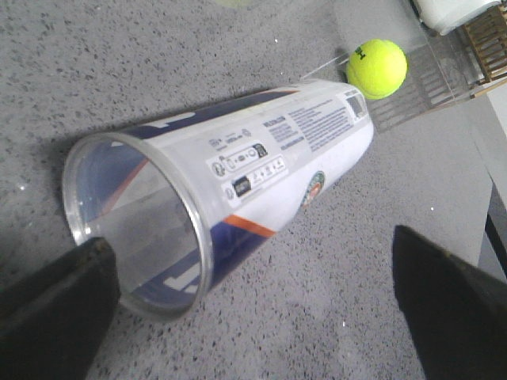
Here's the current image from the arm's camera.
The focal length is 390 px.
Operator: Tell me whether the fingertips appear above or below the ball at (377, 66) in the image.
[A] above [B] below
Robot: B
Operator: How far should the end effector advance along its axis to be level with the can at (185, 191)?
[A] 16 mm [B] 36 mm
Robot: A
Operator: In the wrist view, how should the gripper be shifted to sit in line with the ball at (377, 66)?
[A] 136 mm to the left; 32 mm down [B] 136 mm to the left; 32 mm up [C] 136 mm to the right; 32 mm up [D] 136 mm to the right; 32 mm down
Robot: C
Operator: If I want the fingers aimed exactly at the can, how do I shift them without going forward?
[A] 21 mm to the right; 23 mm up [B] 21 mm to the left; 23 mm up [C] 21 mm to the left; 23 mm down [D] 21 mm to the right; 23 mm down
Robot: B
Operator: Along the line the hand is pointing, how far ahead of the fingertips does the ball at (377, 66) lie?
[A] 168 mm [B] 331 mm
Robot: B
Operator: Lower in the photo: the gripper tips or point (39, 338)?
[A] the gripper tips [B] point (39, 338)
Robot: B
